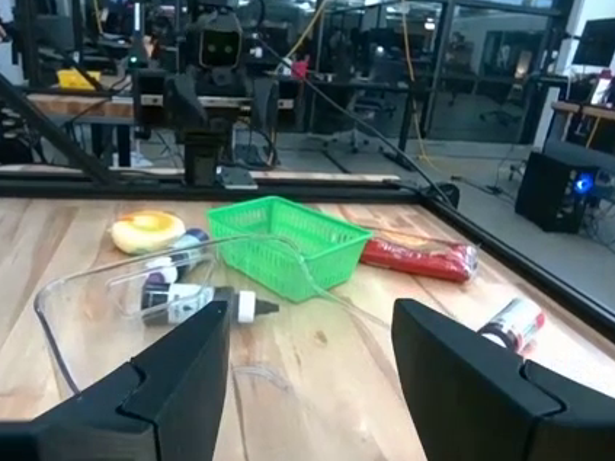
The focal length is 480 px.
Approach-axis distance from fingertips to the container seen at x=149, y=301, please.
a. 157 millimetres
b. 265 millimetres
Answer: b
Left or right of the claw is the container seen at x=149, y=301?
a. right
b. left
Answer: b
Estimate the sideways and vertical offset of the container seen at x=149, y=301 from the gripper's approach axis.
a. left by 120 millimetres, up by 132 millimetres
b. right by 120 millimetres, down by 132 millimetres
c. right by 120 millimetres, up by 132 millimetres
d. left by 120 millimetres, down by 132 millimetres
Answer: d
